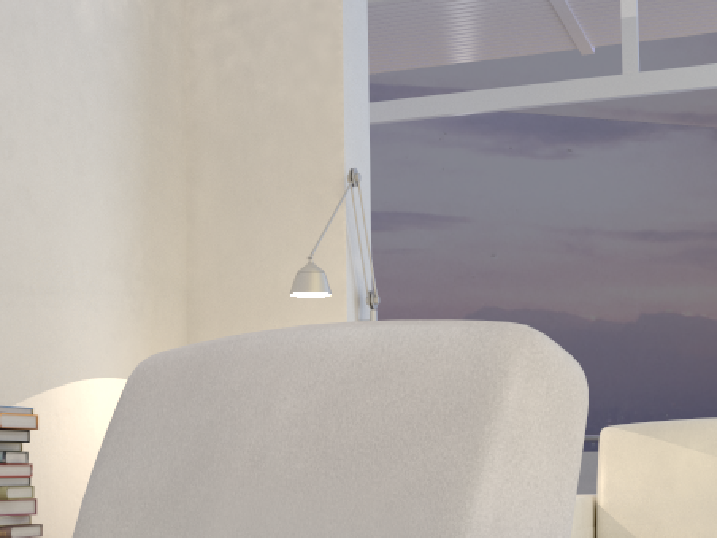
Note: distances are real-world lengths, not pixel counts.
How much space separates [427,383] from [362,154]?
4.50m

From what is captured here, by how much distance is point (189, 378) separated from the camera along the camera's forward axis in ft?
5.88

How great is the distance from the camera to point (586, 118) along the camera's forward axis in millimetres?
13815

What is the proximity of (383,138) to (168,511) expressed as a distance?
37.4ft

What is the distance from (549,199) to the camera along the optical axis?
13.5 m

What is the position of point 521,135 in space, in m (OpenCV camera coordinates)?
(1.51, -1.24, 13.52)

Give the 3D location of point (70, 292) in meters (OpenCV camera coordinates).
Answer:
(-1.03, 0.08, 4.96)

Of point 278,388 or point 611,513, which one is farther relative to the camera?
point 611,513

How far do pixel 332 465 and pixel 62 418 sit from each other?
344cm

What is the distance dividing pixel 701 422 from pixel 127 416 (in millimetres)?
3863

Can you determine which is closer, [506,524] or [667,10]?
[506,524]

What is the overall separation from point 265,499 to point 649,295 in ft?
41.2

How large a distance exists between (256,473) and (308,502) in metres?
0.09

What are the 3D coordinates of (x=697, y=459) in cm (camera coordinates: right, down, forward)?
(124, 70, 526)

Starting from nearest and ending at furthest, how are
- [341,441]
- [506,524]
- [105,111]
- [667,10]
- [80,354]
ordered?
1. [506,524]
2. [341,441]
3. [80,354]
4. [105,111]
5. [667,10]

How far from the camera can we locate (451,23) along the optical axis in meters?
9.16

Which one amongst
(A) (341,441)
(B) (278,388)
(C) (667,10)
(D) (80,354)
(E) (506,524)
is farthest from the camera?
(C) (667,10)

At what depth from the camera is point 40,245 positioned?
478cm

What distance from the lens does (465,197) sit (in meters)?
13.2

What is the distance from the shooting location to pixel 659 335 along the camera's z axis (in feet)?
45.3

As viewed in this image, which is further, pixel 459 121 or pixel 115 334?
pixel 459 121

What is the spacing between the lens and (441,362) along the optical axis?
1564 millimetres

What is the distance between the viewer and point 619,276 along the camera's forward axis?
13.7m
